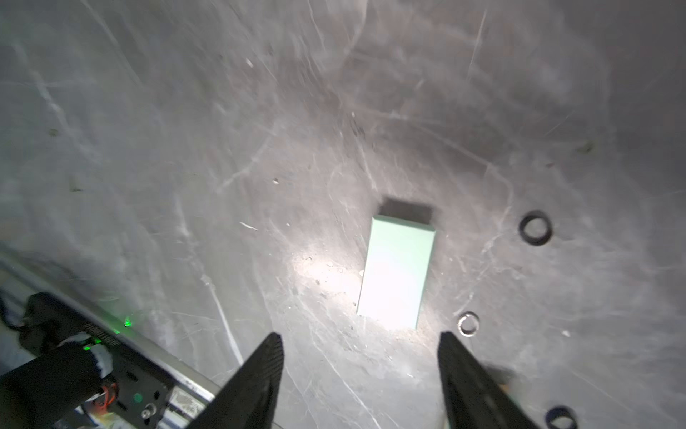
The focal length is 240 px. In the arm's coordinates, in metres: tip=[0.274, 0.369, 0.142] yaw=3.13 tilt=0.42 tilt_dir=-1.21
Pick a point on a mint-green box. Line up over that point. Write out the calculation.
Mint-green box: pixel (397, 271)
Spot straight below the gripper: (374, 266)
Gap right in the image ≈ 0.018 m
Gap up in the image ≈ -0.003 m
Image right, in the arm's axes = (cos(yaw), sin(yaw)) = (cos(3.13), sin(3.13)) = (-1.000, 0.012)
Image up, in the arm's axes = (-sin(yaw), cos(yaw)) = (-0.012, -1.000)
Move = gap right * image right + gap up * image up = 0.018 * (-1.000, 0.012) + (-0.003) * (-0.012, -1.000) = (-0.018, 0.003) m
Goal = tip + move = (0.274, 0.369) + (-0.018, 0.003) = (0.256, 0.372) m
Distance to move = sqrt((-0.018)^2 + 0.003^2) = 0.018 m
Already lined up (within 0.02 m)? 0.018 < 0.02, so yes
